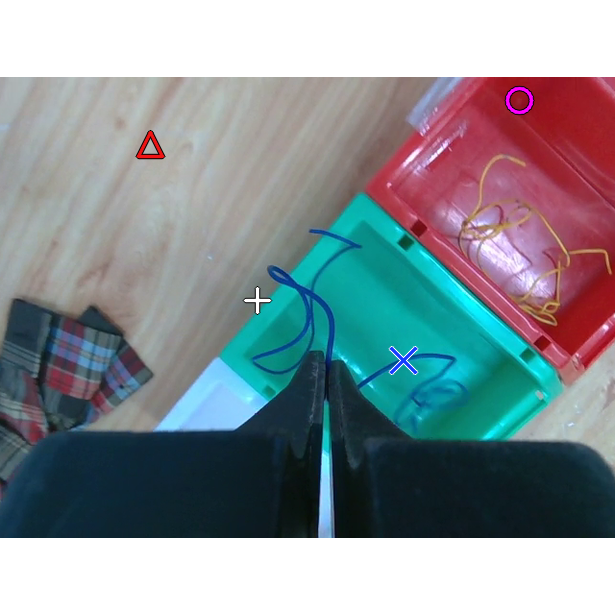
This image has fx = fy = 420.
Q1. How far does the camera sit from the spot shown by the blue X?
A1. 29.8 cm.

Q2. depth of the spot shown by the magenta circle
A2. 24.5 cm.

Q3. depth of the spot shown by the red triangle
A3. 30.2 cm.

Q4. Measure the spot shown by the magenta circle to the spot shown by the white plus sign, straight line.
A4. 21.6 cm.

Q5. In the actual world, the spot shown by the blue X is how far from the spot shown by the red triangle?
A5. 23.9 cm.

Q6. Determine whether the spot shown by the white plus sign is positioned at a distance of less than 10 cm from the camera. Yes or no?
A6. No.

